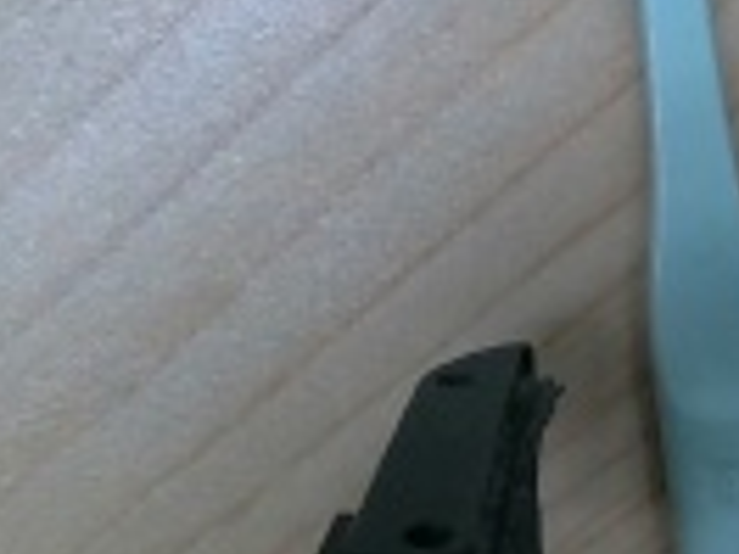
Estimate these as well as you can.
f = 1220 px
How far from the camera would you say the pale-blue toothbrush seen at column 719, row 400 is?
approximately 4.4 in
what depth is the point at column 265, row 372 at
approximately 4.9 in
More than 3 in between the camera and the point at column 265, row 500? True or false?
true
